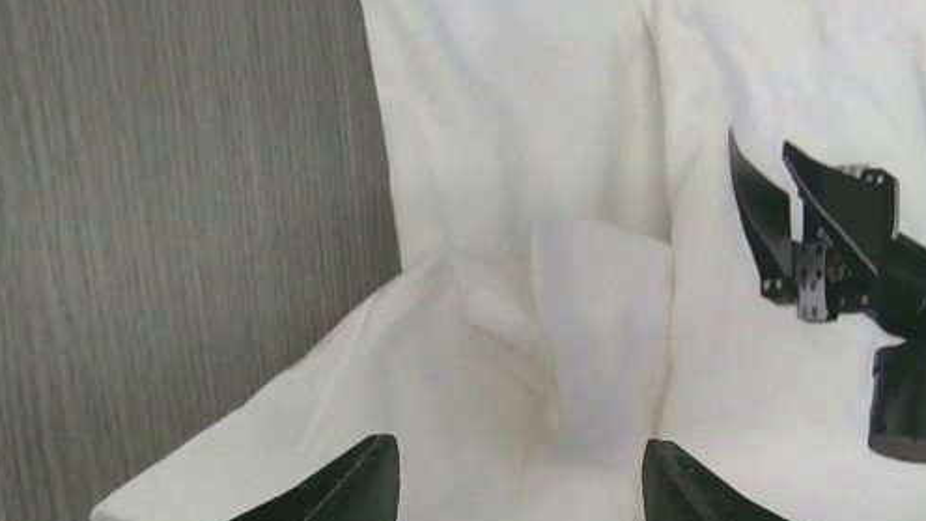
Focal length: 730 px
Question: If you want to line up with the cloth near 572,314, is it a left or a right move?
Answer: right

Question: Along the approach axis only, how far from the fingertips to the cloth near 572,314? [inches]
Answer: 2.8 in

